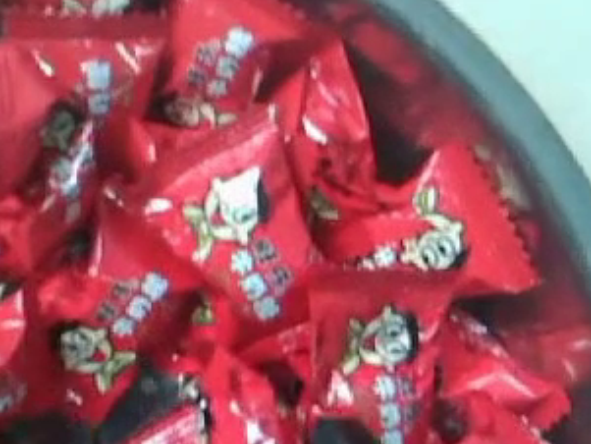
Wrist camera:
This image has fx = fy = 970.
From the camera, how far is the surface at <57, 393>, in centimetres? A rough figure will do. Approx. 18 centimetres.
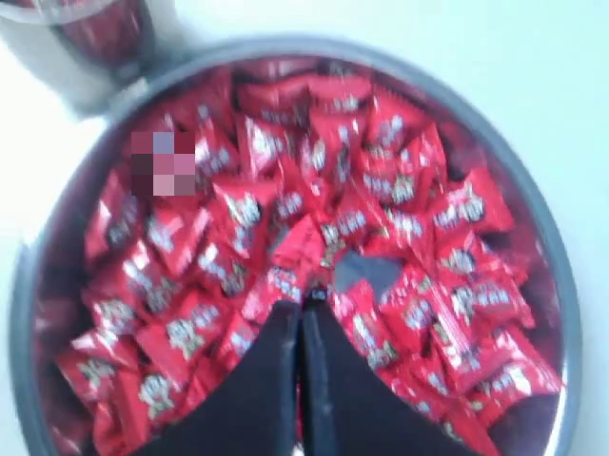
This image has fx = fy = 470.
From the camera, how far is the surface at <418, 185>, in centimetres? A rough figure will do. Approx. 22 centimetres.
